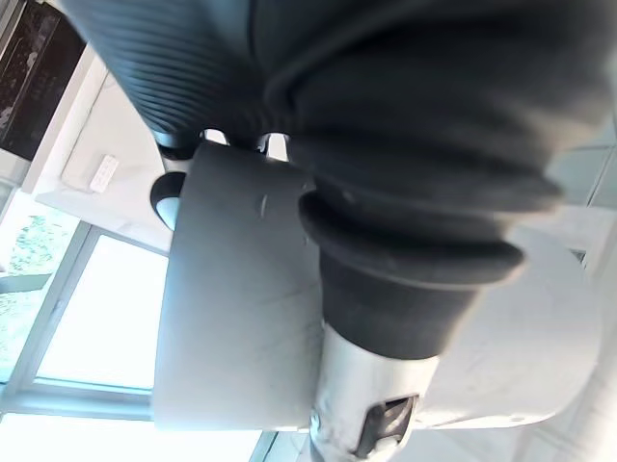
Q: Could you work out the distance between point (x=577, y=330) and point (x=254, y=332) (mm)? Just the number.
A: 114
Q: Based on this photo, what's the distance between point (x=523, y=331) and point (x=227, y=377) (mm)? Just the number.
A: 95
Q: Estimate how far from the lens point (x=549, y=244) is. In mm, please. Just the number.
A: 114
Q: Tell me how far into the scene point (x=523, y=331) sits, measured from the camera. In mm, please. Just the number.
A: 97
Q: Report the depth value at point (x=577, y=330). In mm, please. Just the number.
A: 104
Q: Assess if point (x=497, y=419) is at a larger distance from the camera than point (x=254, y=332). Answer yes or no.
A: yes
